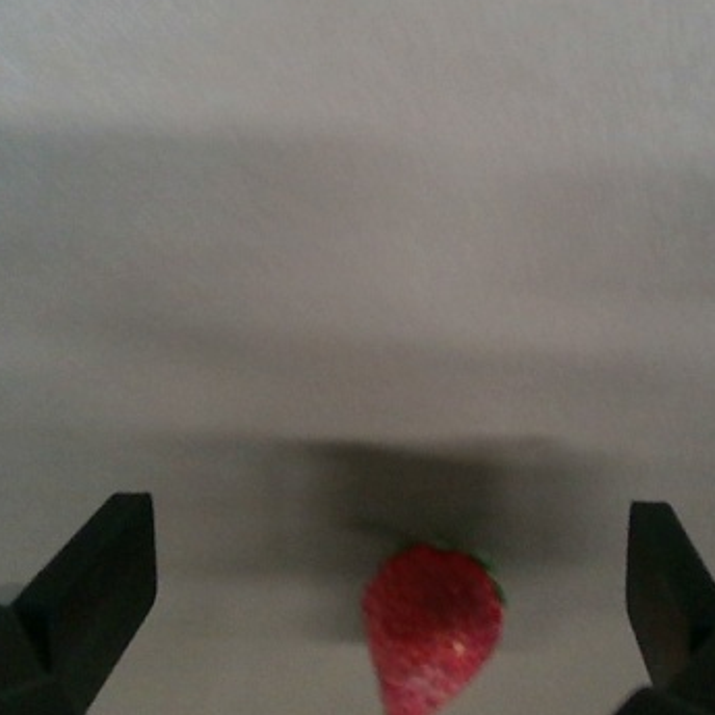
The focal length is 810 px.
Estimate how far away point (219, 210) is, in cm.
17.4
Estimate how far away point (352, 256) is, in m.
0.176
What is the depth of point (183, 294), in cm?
17.7
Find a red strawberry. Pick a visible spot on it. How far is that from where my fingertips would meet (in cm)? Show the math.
Where the fingertips would meet: at (392, 546), depth ≈ 16.4 cm
Red strawberry: at (433, 601), depth ≈ 17.4 cm
Ahead = object depth - fingertip depth = 17.4 - 16.4 = 1.0 cm
Right of the fingertips ≈ 0.8 cm
Down from the fingertips ≈ 1.6 cm
Straight-line distance = sqrt(ahead^2 + right^2 + down^2) = sqrt(1.0^2 + 0.8^2 + 1.6^2) = 2.0 cm
